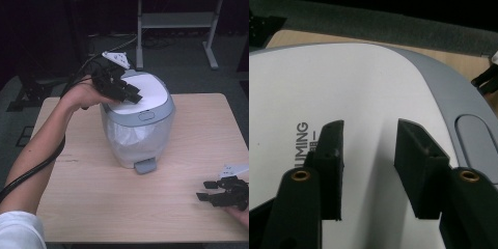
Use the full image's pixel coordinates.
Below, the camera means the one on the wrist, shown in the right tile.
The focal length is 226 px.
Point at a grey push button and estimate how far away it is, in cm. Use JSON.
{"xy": [479, 149], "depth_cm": 12.1}
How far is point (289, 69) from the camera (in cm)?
15.1
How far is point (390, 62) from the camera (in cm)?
15.5
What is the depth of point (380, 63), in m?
0.155
